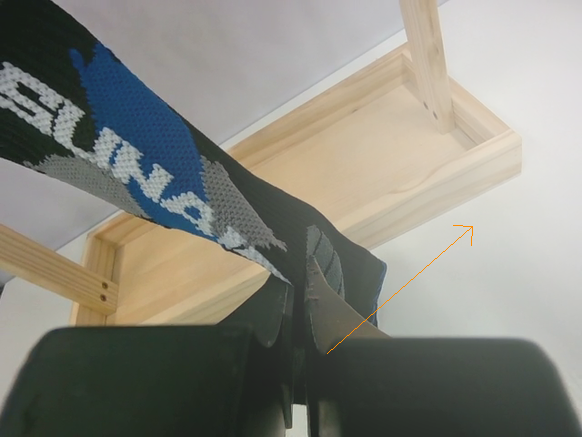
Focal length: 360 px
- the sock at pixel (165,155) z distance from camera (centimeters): 9.5
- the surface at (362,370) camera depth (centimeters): 3.2
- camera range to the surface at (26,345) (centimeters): 56.9
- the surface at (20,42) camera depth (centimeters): 8.8
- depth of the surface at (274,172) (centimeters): 52.1
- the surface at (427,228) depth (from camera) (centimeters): 36.5
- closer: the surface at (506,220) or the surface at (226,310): surface at (506,220)
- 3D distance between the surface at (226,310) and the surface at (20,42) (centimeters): 34.6
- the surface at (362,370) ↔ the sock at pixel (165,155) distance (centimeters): 8.2
